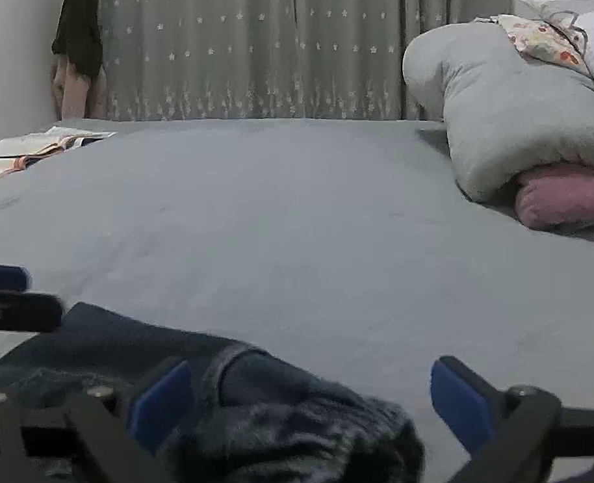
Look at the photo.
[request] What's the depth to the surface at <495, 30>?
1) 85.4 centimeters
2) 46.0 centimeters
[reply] 1
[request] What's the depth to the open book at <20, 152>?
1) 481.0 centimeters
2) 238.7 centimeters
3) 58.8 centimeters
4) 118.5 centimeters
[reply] 4
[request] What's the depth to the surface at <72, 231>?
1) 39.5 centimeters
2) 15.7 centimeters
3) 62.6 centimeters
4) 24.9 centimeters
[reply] 3
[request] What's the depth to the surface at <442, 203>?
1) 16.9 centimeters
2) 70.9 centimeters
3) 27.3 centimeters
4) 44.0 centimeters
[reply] 2
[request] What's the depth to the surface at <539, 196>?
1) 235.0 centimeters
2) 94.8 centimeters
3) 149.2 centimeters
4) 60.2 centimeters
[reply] 4
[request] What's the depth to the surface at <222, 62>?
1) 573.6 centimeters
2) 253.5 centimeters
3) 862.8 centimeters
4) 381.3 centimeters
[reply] 2
